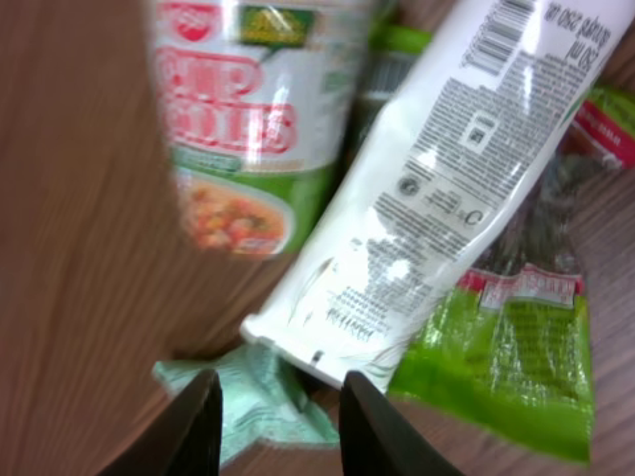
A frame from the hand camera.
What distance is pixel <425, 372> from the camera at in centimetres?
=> About 21 cm
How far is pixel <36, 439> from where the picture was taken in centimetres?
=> About 41 cm
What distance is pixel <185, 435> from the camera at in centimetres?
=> About 6 cm
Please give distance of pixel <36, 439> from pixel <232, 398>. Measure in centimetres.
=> About 30 cm
